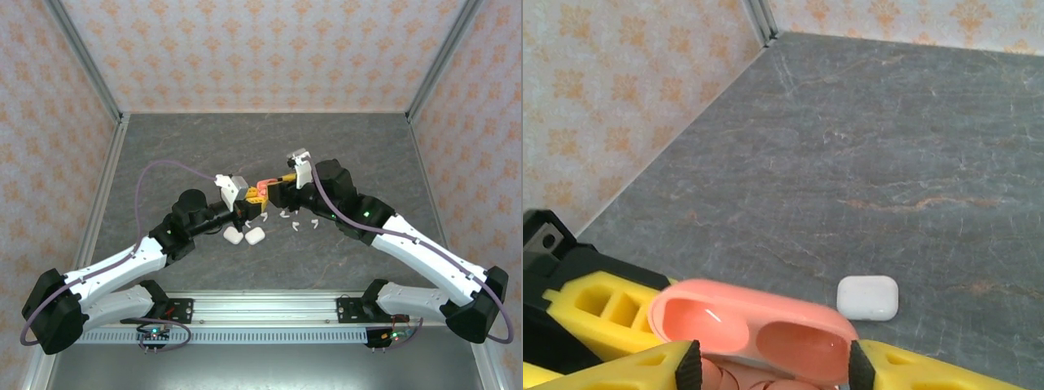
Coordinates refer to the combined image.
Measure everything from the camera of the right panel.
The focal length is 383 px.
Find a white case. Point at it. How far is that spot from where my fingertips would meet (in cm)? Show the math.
Where the fingertips would meet: at (775, 357), depth ~ 9.3 cm
White case: at (867, 297), depth ~ 37.1 cm
Forward = object depth - fingertip depth = 37.1 - 9.3 = 27.8 cm
Right of the fingertips ~ 9.1 cm
Down from the fingertips ~ 4.6 cm
Distance = sqrt(forward**2 + right**2 + down**2) = sqrt(27.8**2 + 9.1**2 + 4.6**2) = 29.6 cm
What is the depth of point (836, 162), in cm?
51.6
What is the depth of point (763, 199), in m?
0.526
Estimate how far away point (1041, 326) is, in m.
0.321
